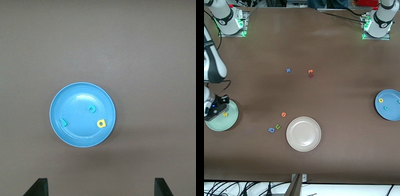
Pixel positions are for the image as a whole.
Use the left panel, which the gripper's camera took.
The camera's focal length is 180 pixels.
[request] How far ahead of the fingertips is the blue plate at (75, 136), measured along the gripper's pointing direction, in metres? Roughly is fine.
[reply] 0.40
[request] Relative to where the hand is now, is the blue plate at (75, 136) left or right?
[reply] left
